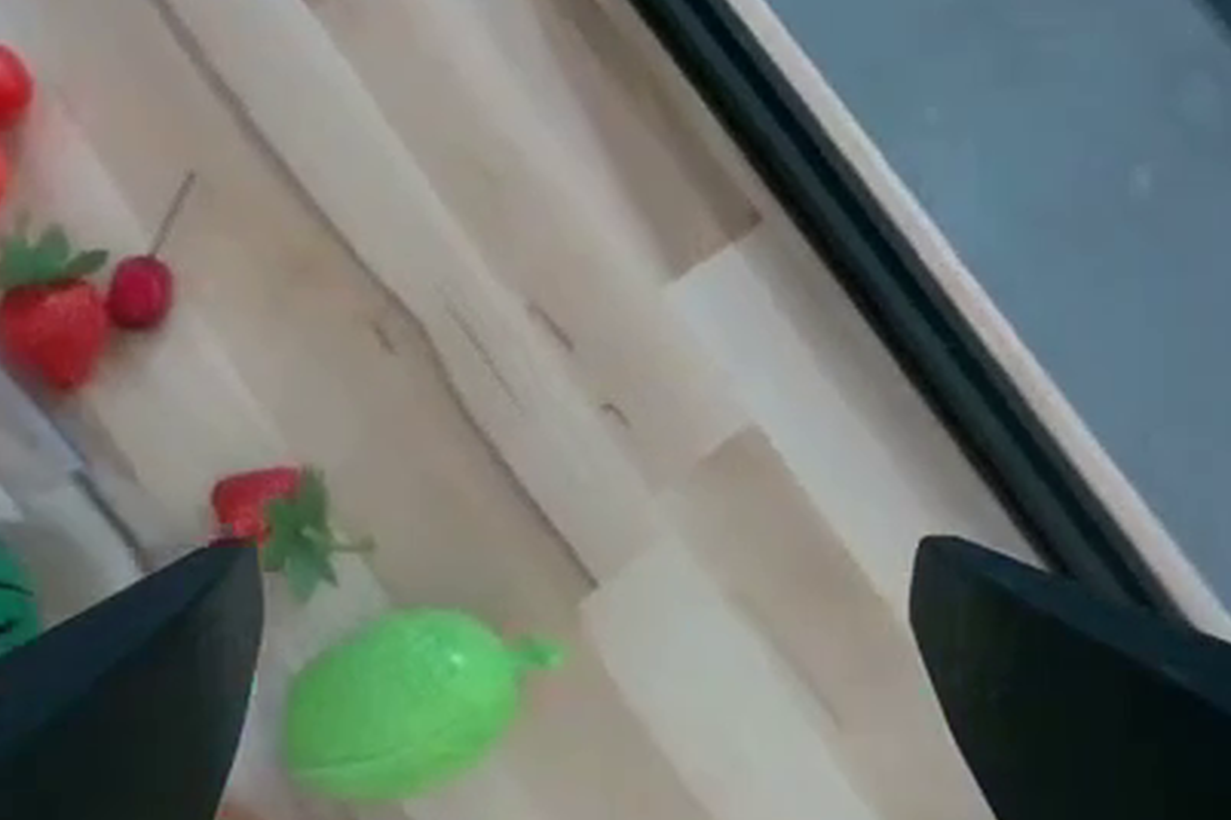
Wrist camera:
Prompt: Which half of the photo would a careless crop have to discard to lose the green fruit located at x=408, y=693, right or left?
Response: left

Prompt: If the photo were cut along a vertical line running between the green fruit located at x=408, y=693 and the red strawberry located at x=53, y=331, which piece would hold the red strawberry located at x=53, y=331, the left or right one?
Response: left

